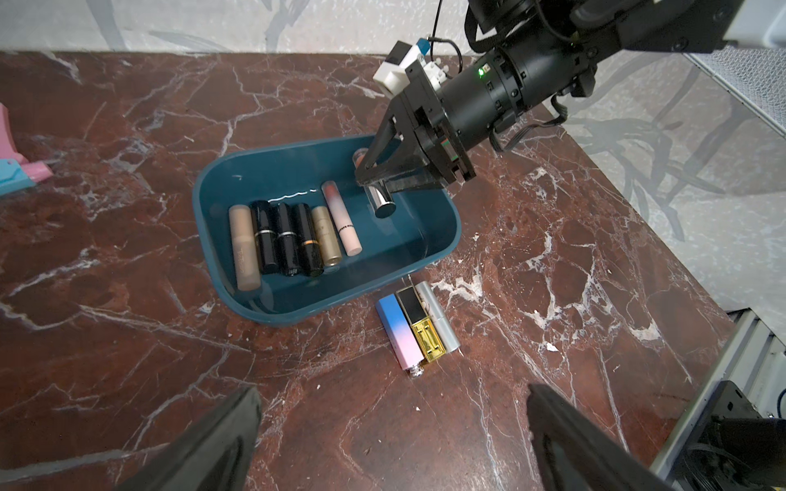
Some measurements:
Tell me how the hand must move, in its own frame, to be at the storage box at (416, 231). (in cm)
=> right: 3.4 cm, down: 6.3 cm, forward: 27.1 cm
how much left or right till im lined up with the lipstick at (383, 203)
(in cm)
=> left: 0.7 cm
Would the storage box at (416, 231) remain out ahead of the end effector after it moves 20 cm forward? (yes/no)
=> yes
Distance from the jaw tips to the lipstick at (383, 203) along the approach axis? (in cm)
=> 19.9 cm
